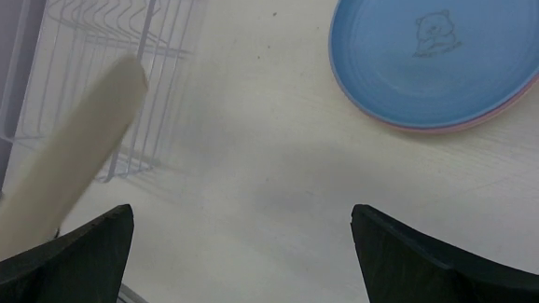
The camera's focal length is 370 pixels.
Quick one: is the blue plate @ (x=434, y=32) leftward of the tool tip?
no
If we only count the gripper's forward direction, how far is the blue plate from the fingertips, in inches?
Looks like 10.0 inches.
